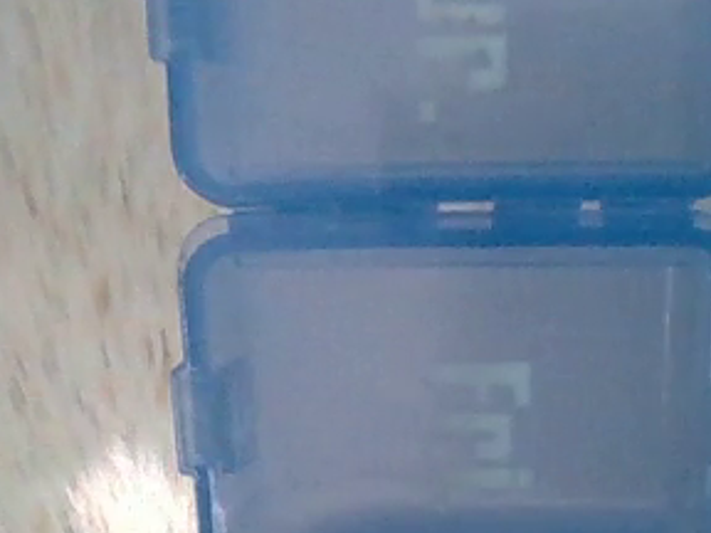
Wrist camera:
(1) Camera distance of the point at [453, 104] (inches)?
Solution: Close to 2.5 in.
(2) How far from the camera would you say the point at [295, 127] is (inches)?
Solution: It's 2.6 in away.
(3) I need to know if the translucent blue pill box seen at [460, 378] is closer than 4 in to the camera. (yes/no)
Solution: yes
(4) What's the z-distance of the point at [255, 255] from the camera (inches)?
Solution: 2.7 in, roughly.
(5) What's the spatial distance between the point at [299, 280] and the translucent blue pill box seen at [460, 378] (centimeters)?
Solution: Estimated: 1.3 cm.
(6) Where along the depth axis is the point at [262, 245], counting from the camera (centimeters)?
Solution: Around 6.7 cm.
